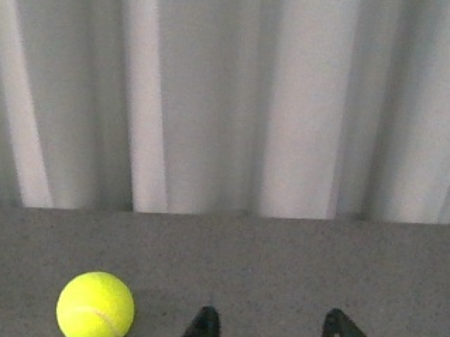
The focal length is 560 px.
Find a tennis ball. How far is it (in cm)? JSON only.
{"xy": [95, 306], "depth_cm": 47.3}
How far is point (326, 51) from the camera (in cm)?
59.1
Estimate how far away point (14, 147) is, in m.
0.662
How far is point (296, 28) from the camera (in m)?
0.584
